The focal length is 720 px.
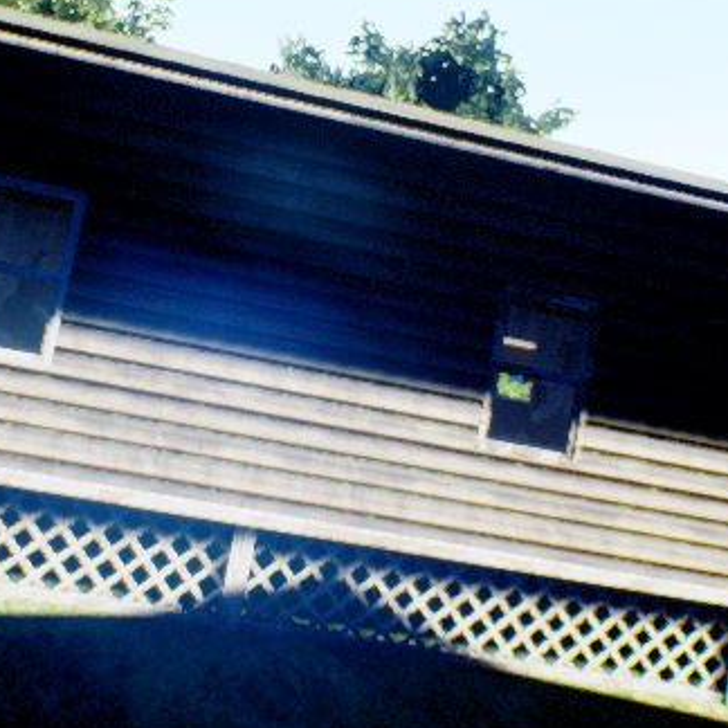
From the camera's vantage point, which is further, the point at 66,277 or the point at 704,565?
the point at 704,565

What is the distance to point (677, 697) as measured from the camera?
795cm

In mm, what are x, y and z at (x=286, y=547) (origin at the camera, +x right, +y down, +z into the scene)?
(-739, 1640, 6869)

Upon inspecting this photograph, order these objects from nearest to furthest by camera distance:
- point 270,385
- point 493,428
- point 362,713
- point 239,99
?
point 239,99
point 362,713
point 270,385
point 493,428

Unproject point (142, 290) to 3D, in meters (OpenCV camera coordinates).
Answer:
(-1.97, -0.65, 6.20)

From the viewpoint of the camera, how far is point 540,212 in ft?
23.5

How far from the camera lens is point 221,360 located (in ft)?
21.2

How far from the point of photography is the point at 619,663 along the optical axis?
25.8ft

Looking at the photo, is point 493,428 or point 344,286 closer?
point 344,286

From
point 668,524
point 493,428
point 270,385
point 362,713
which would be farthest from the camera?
point 493,428

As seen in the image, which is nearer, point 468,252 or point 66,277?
point 66,277

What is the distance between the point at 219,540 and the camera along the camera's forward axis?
22.0 feet

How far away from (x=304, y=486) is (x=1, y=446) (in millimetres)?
2697

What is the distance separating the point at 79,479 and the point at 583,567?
473 centimetres

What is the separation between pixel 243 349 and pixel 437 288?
1917mm

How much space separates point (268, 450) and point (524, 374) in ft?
8.44

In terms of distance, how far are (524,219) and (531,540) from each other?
3.04 metres

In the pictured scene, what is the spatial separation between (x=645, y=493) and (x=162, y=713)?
4.91m

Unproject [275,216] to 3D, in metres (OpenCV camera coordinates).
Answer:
(-0.81, -1.36, 6.46)

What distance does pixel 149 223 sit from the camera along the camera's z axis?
6.16 m

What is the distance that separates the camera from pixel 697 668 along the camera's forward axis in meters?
8.09

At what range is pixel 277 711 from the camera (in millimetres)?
5637

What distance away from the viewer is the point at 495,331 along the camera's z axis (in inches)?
280
